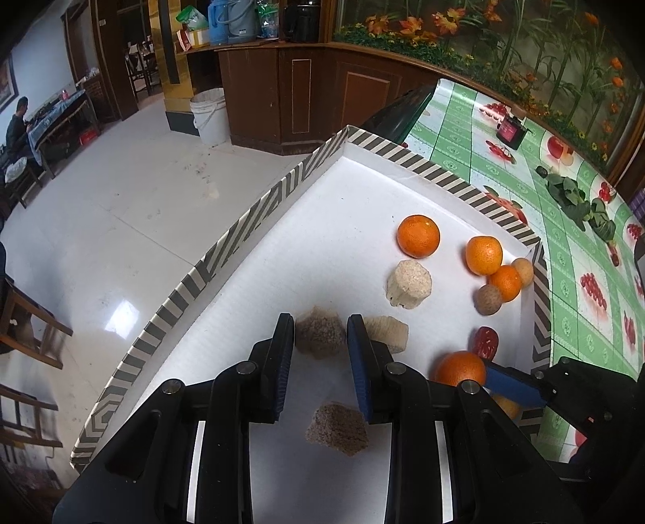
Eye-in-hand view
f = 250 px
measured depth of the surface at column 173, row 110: 1.520 metres
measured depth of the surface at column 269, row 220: 0.164 metres
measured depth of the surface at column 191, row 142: 1.593 metres
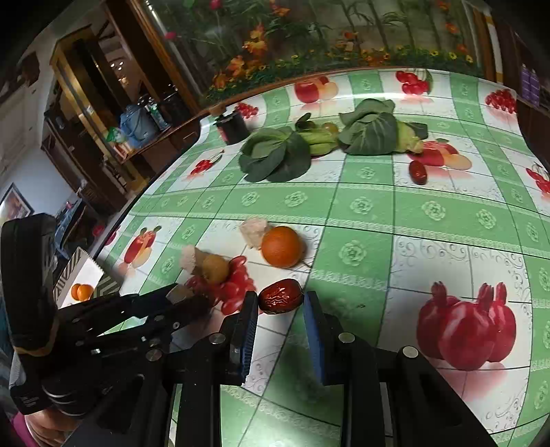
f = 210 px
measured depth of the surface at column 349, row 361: 0.067 metres
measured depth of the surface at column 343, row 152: 0.245 metres
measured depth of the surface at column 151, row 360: 0.062 metres
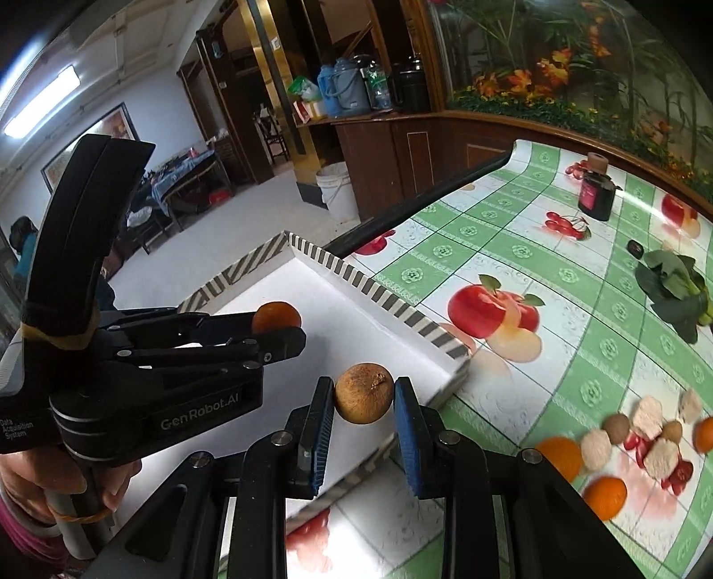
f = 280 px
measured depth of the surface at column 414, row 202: 0.342 metres
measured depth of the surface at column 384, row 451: 0.128 metres
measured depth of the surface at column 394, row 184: 1.371 metres
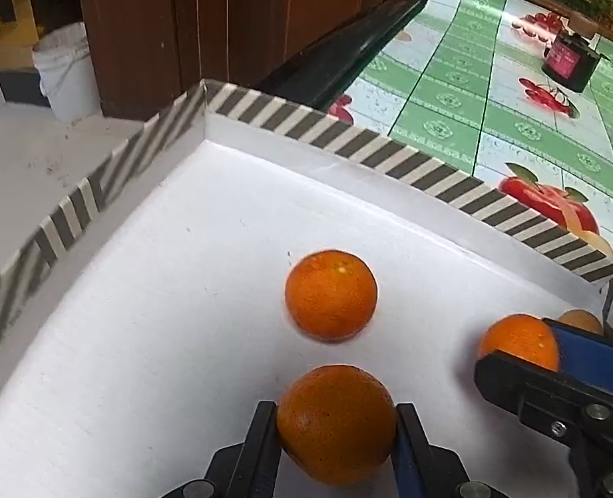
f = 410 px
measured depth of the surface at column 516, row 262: 0.181 metres
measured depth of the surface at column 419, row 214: 0.189 metres
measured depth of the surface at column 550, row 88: 0.365 metres
